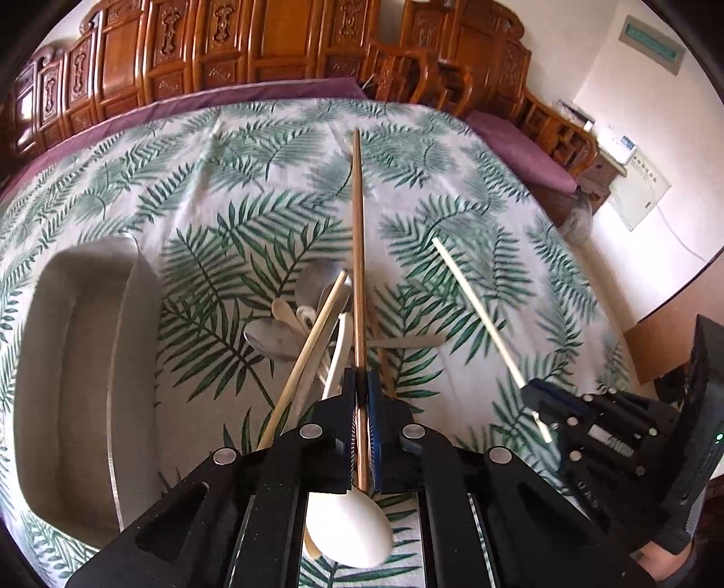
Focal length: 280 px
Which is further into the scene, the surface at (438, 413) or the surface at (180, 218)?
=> The surface at (180, 218) lies farther out.
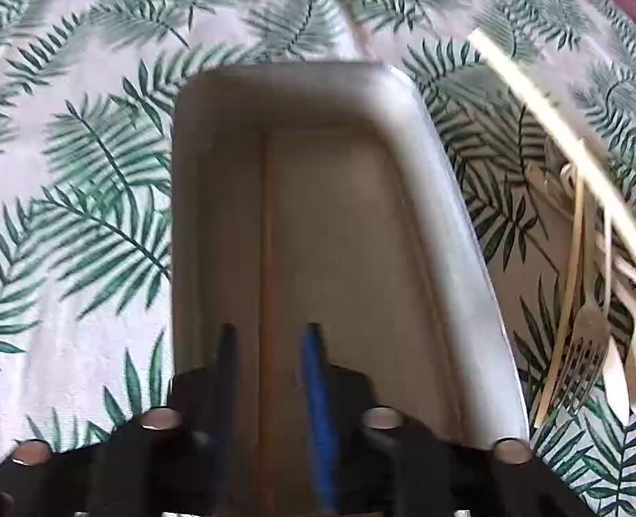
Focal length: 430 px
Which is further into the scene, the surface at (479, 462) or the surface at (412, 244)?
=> The surface at (412, 244) lies farther out.
